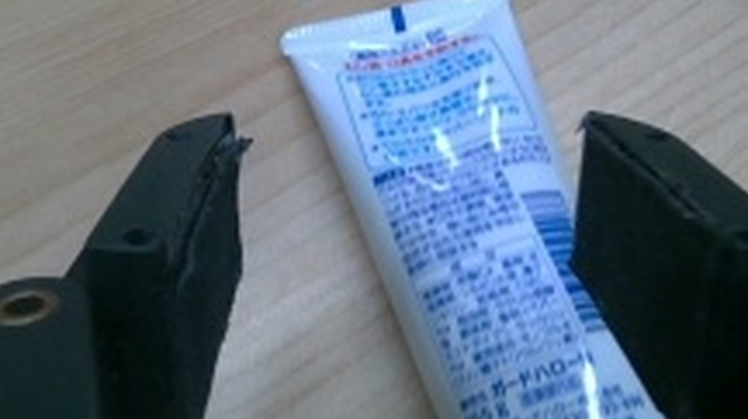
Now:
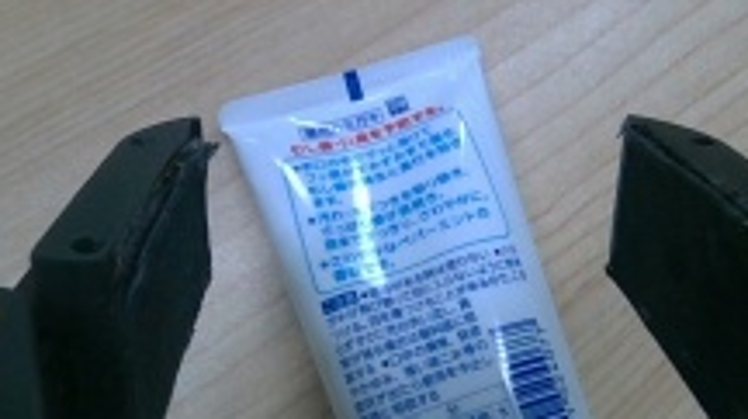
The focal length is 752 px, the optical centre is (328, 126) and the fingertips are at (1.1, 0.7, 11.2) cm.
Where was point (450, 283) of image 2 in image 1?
[486, 160]
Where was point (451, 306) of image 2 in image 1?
[487, 176]
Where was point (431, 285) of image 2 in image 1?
[469, 162]
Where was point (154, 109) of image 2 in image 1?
[224, 38]
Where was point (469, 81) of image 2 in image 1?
[500, 17]
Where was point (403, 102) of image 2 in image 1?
[441, 34]
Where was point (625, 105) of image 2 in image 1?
[635, 48]
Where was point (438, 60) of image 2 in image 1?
[472, 1]
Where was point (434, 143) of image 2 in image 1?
[470, 61]
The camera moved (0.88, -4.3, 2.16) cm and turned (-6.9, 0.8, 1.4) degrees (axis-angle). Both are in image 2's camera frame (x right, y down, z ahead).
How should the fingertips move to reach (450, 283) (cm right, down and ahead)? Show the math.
Same point in image 1: (486, 160)
Lens distortion: small
Corrected for the turn = (486, 160) rotated by (6.9, -0.8, -1.4) degrees = (475, 66)
Shift in y = 66 - 283 = -217 px
Pixels from centre = 66 - 126 = -60 px
Depth = (focal length · move down - pixels from centre · move ahead) / shift = (752 · (-4.3) - (-60) · 2.16) / (-217) = (-3233.6 - (-129.6)) / (-217) = -3104 / (-217) = 14.3 cm
Right of the camera = (x - centre x) · depth / focal length = (450 - 328) · 14.3 / 752 = 2.3 cm
Down from the camera = (y - centre y) · depth / focal length = (283 - 126) · 14.3 / 752 = 3.0 cm
Offset = (right, down, depth) - fingertips = (2.3, 3.0, 14.3) - (1.1, 0.7, 11.2) = (1.2, 2.3, 3.1) cm
Would closing now pinch that exact spot? no
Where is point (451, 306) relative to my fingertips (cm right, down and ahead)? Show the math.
Same point in image 1: (487, 176)
Lens distortion: small
Corrected for the turn = (487, 176) rotated by (6.9, -0.8, -1.4) degrees = (476, 82)
Shift in y = 82 - 306 = -224 px
Pixels from centre = 82 - 126 = -44 px
Depth = (focal length · move down - pixels from centre · move ahead) / shift = (752 · (-4.3) - (-44) · 2.16) / (-224) = (-3233.6 - (-95.04)) / (-224) = -3138.56 / (-224) = 14.0 cm
Right of the camera = (x - centre x) · depth / focal length = (451 - 328) · 14.0 / 752 = 2.3 cm
Down from the camera = (y - centre y) · depth / focal length = (306 - 126) · 14.0 / 752 = 3.4 cm
Offset = (right, down, depth) - fingertips = (2.3, 3.4, 14.0) - (1.1, 0.7, 11.2) = (1.2, 2.7, 2.8) cm
Would closing now pinch that exact spot? no
